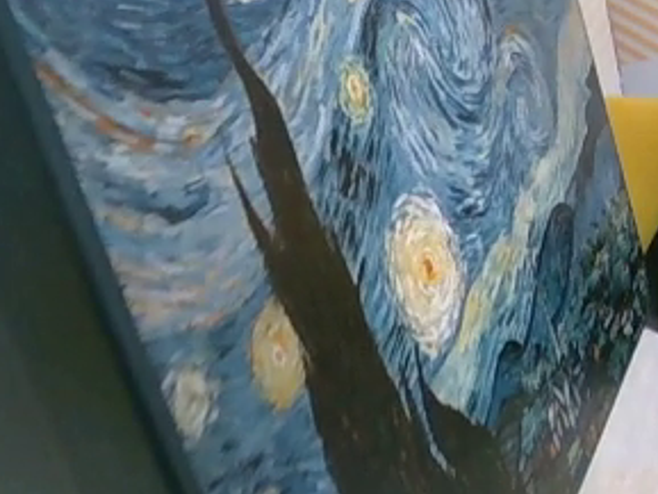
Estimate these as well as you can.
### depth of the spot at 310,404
Close to 4.1 inches.

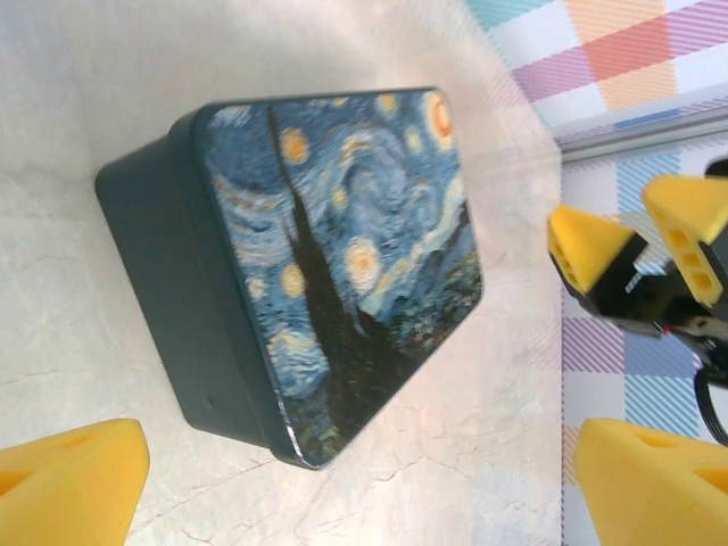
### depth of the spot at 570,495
Close to 27.2 inches.

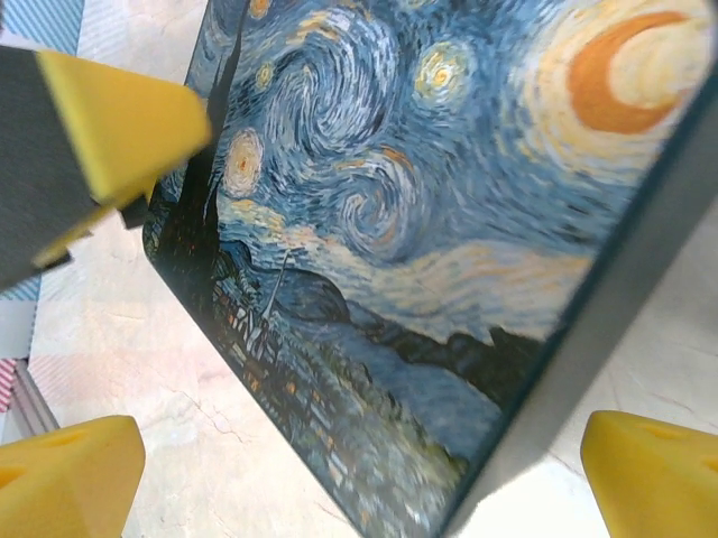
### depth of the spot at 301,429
Close to 4.7 inches.

